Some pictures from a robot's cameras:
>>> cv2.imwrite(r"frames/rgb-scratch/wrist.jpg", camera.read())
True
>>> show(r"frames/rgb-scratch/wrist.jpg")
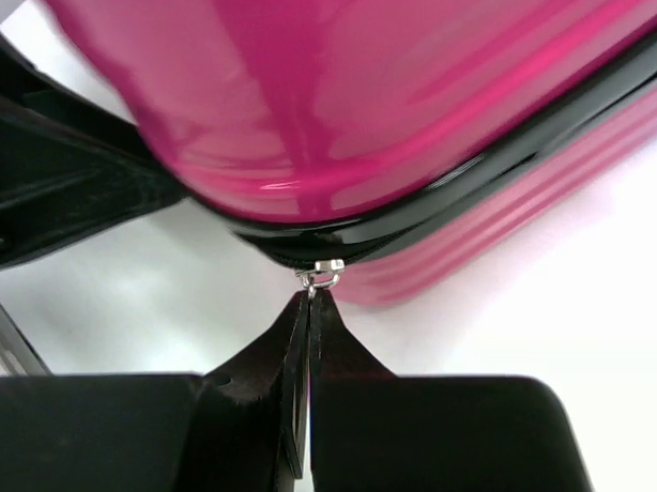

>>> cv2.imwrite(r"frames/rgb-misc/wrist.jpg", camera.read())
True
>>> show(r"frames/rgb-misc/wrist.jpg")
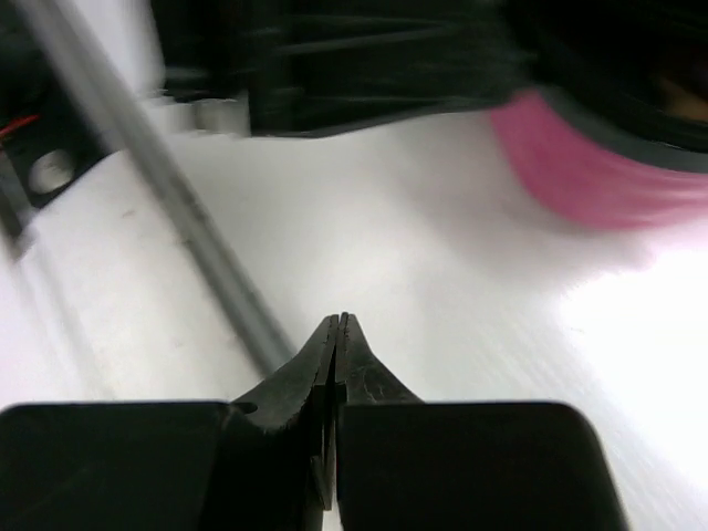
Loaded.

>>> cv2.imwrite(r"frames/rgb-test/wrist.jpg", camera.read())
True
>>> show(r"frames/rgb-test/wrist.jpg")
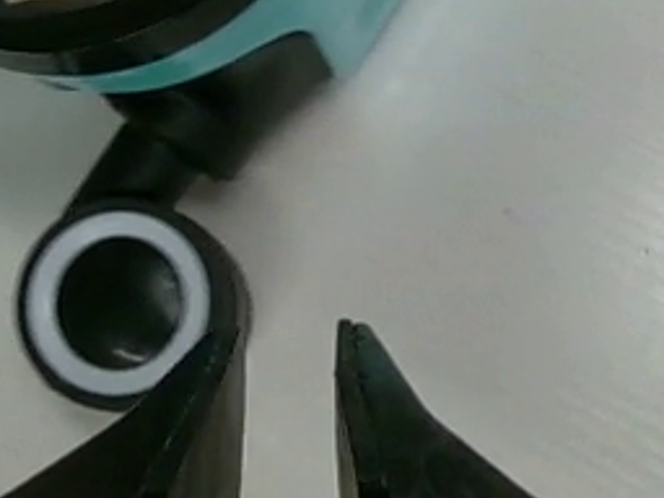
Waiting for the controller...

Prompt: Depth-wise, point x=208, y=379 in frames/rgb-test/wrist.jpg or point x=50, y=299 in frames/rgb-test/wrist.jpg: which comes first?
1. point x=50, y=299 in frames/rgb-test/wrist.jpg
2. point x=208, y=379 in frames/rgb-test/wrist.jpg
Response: 2.

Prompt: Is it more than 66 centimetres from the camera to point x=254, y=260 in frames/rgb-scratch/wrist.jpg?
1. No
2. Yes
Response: 1.

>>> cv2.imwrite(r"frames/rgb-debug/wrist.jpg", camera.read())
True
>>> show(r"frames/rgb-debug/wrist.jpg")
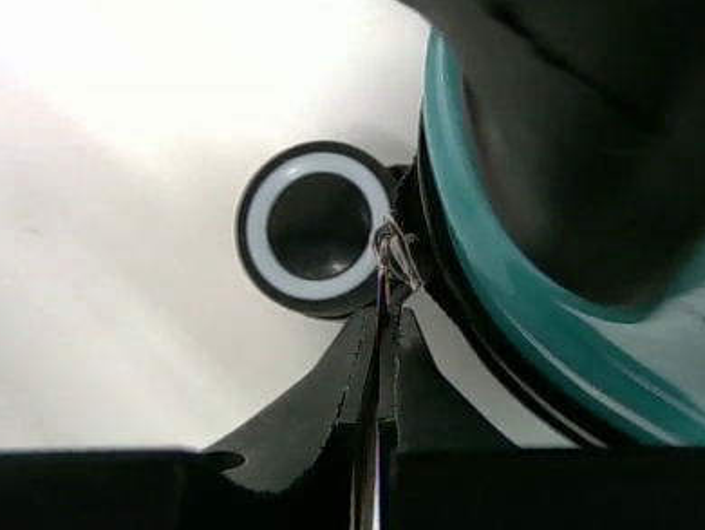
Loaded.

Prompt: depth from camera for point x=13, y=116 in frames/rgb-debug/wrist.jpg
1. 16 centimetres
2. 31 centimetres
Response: 2.

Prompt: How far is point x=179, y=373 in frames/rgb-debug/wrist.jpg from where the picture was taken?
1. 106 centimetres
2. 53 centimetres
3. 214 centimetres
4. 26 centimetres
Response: 4.

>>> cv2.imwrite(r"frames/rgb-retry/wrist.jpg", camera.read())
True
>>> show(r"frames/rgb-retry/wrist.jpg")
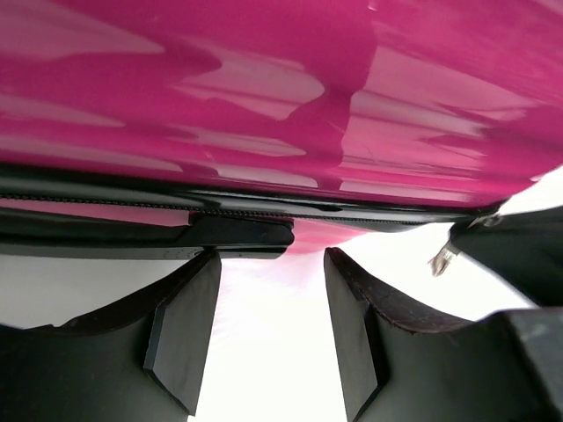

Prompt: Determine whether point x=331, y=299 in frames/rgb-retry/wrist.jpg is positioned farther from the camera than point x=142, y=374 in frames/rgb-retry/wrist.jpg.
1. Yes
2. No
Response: 1.

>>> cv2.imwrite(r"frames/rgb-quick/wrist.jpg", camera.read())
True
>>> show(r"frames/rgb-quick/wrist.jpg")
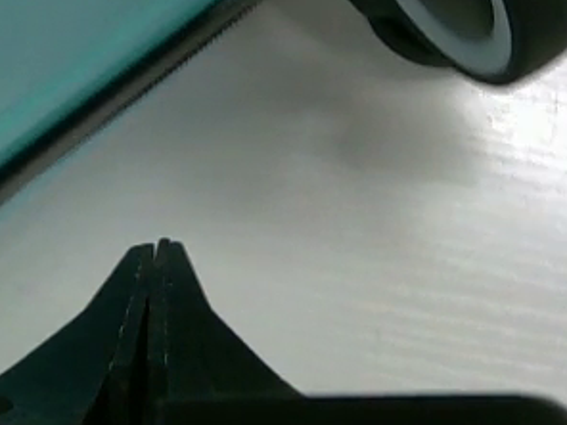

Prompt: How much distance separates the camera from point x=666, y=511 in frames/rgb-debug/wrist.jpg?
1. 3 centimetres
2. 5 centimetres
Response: 1.

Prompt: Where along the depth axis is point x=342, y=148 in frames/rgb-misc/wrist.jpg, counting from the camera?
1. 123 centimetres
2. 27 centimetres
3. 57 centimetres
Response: 2.

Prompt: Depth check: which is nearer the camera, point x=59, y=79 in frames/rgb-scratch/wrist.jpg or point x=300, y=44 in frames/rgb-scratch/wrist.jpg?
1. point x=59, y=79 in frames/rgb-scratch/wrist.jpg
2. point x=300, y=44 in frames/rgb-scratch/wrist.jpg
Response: 2.

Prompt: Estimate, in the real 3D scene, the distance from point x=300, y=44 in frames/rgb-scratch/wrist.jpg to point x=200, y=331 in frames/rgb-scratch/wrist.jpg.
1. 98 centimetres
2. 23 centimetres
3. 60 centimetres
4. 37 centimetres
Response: 2.

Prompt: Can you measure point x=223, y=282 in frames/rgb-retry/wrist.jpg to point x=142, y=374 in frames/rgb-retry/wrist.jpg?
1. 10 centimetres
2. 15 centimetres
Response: 2.

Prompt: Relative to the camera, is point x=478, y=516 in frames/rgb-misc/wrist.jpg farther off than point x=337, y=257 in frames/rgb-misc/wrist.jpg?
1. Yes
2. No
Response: 2.

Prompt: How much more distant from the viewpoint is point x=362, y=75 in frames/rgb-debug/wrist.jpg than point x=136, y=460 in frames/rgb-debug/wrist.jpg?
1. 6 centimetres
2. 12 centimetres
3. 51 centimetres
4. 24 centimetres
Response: 4.

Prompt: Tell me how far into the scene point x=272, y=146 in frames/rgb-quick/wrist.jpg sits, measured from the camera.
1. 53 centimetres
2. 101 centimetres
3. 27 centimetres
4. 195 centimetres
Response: 3.

